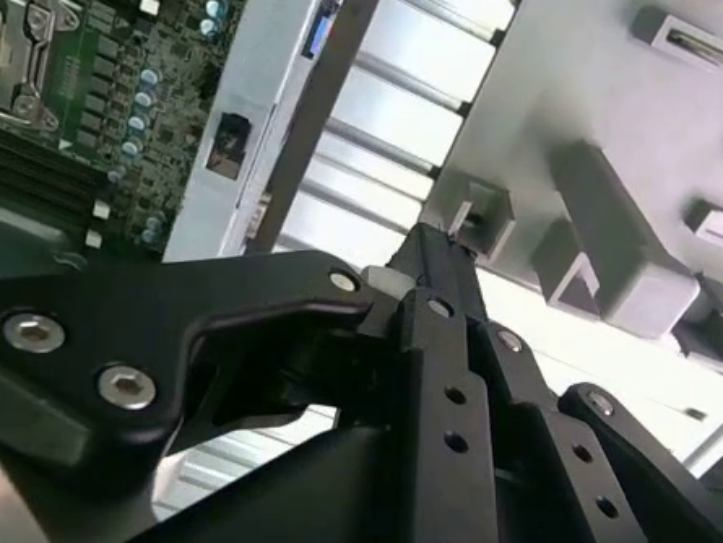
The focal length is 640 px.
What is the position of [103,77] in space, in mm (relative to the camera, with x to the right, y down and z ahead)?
(-130, -98, 333)

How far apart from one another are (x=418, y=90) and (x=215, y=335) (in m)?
0.28

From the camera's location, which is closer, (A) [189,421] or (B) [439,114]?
(A) [189,421]

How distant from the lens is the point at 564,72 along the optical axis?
1.087 feet

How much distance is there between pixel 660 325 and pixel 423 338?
170 millimetres

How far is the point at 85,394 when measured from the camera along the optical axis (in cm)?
6.9

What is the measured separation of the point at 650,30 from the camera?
11.95 inches

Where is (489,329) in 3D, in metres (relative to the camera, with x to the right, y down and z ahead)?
(0.026, 0.012, 0.127)

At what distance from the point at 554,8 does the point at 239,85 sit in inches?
7.96

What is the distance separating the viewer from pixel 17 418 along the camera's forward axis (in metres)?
0.07

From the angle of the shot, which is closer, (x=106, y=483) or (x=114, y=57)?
(x=106, y=483)

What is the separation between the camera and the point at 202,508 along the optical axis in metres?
0.07

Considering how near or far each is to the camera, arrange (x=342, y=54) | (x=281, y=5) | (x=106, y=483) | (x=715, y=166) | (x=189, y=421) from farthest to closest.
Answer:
(x=715, y=166)
(x=342, y=54)
(x=281, y=5)
(x=189, y=421)
(x=106, y=483)

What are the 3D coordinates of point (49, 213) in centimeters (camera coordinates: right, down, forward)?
(-18.0, -3.3, 37.8)

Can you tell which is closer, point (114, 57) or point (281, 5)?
point (281, 5)

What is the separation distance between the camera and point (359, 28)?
0.32 m

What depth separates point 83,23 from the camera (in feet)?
1.06

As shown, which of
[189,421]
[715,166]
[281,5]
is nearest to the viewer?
[189,421]

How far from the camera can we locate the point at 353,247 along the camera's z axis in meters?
0.40

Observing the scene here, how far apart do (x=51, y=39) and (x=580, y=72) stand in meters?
0.27

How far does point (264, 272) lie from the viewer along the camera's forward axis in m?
0.11

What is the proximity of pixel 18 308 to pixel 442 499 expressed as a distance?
2.12 inches

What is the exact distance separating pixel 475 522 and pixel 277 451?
433 mm
